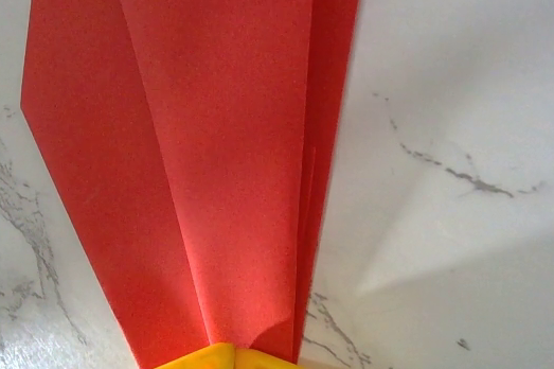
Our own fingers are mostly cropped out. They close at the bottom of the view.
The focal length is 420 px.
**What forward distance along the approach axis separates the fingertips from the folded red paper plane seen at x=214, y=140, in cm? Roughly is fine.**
That'd be 2 centimeters.

